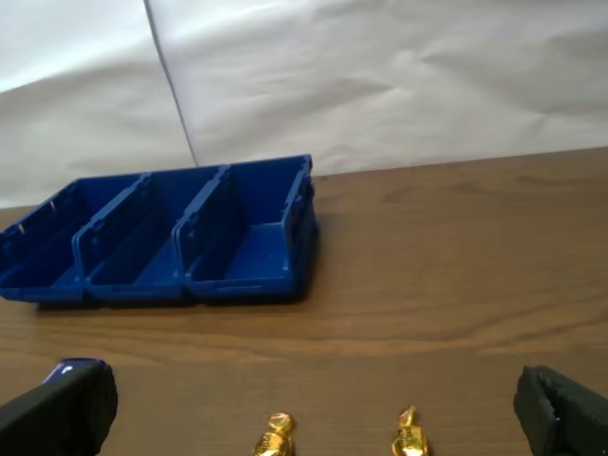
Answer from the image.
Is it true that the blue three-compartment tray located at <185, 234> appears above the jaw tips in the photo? yes
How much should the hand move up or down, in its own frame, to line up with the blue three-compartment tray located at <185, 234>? 10.5 cm down
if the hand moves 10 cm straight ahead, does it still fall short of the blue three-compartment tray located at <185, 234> yes
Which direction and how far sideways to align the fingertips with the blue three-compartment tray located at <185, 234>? 12.2 cm to the left
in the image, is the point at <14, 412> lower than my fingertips yes
